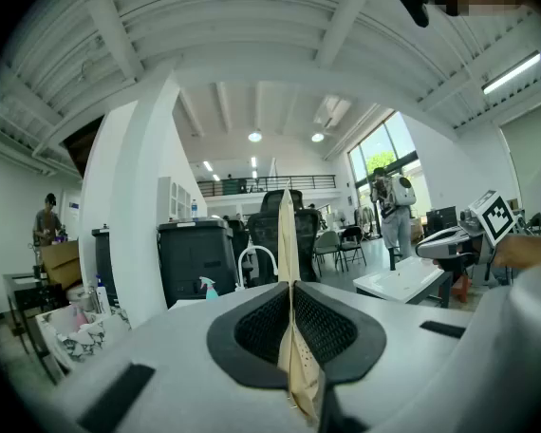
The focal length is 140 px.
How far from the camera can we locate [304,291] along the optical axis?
94 millimetres

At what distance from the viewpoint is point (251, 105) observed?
172.58 inches

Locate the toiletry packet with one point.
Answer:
[289, 281]

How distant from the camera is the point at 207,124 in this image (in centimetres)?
501.0

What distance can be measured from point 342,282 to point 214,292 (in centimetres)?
199.6

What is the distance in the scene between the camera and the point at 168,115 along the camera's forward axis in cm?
93.0

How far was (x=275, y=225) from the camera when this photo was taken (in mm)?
949

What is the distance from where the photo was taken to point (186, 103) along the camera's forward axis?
3.69 meters

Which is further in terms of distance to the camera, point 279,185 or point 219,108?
point 279,185

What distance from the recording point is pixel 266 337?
81 millimetres

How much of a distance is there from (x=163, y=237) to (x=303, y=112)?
5.78m

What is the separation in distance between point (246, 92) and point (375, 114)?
4486 mm

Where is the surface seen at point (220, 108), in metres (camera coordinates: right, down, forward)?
(-1.897, -3.882, 4.361)

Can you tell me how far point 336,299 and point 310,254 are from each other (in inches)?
40.94

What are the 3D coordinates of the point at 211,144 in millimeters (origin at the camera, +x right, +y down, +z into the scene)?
(-2576, -3020, 5545)

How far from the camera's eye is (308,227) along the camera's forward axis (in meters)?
1.01

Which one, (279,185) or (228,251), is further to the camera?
(279,185)
